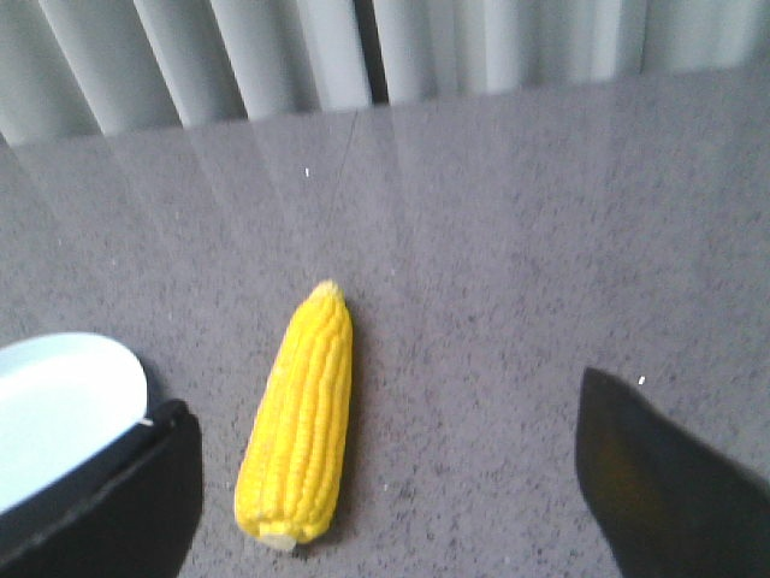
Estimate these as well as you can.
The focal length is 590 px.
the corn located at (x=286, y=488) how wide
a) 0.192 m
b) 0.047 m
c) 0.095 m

b) 0.047 m

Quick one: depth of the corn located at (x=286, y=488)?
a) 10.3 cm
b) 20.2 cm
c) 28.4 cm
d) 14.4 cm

c) 28.4 cm

